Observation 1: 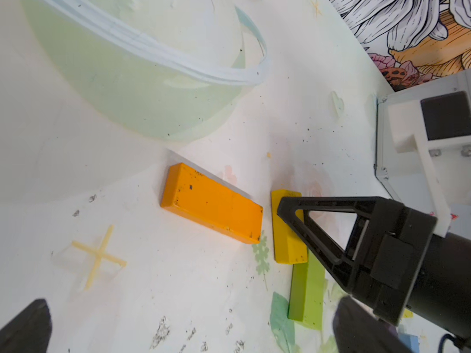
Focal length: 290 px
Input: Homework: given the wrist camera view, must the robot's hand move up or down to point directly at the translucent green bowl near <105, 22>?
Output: up
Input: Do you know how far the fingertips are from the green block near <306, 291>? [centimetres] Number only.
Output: 19.2
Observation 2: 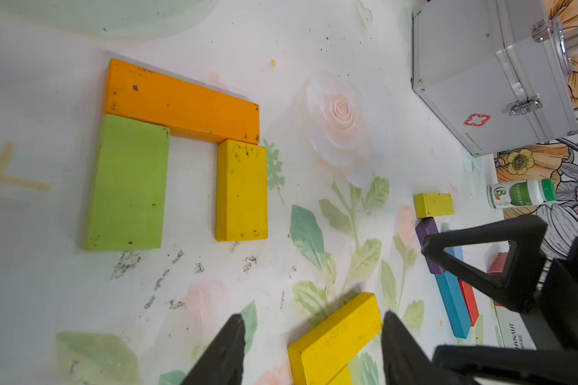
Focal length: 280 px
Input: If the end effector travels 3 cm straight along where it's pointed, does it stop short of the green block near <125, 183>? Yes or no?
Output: yes
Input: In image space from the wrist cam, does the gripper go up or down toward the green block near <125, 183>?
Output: up
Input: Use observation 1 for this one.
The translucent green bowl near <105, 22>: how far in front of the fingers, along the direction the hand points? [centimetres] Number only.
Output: 14.4
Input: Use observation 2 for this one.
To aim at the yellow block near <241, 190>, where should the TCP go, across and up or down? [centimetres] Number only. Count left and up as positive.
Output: +4.7, +0.1
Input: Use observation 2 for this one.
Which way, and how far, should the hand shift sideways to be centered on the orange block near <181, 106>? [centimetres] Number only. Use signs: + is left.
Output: +7.7
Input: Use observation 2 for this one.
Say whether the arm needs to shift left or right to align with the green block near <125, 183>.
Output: left
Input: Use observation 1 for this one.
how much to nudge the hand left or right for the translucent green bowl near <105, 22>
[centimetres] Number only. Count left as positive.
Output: +6.0
